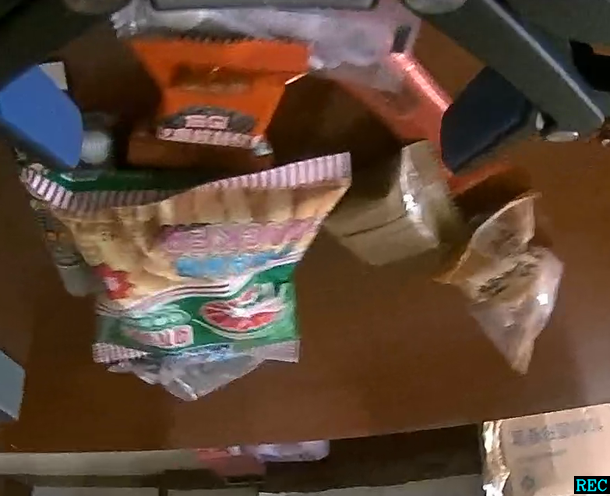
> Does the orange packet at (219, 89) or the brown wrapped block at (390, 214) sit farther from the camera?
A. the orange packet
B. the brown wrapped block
B
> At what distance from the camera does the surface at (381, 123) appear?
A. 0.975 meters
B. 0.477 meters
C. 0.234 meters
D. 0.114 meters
C
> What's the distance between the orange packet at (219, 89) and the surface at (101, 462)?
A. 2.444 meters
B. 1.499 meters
A
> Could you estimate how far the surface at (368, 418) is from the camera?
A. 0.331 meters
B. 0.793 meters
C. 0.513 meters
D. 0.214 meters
C
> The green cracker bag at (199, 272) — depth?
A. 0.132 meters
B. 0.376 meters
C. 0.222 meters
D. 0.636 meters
C
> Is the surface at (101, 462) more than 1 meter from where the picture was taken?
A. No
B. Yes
B
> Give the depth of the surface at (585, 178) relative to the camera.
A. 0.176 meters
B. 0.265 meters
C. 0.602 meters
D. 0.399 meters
B
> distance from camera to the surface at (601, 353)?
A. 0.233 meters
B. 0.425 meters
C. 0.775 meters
B
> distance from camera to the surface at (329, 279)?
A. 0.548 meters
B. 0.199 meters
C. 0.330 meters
C
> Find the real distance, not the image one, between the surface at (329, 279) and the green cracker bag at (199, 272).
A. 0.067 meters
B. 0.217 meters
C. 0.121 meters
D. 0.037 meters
C
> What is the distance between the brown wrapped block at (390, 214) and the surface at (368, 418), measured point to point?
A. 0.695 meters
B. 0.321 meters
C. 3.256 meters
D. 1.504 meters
B
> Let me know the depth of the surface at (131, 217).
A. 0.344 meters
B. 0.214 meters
B
